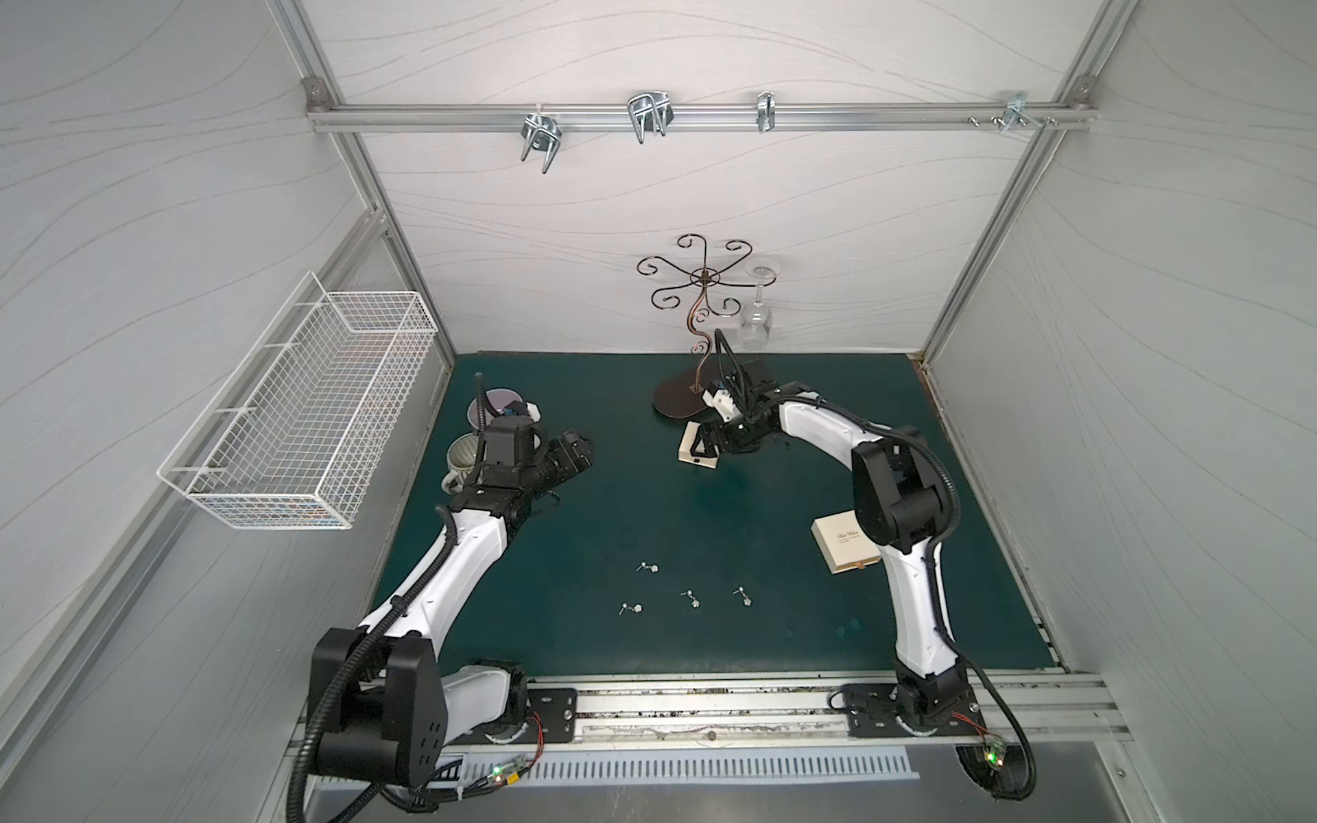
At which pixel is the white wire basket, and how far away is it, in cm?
(359, 362), 78.3 cm
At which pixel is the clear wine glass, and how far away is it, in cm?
(756, 319), 98.3 cm
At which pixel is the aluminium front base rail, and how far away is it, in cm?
(793, 713), 76.7 cm
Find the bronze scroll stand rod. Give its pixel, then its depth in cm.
(707, 353), 108.4 cm
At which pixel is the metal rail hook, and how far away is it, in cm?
(766, 113), 80.8 cm
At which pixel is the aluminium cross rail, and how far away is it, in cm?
(686, 116), 80.9 cm
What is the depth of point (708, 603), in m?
0.859
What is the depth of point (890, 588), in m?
0.662
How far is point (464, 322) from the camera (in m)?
1.179
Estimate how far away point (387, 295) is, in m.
0.775
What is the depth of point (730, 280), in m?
0.938
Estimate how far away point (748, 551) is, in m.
0.919
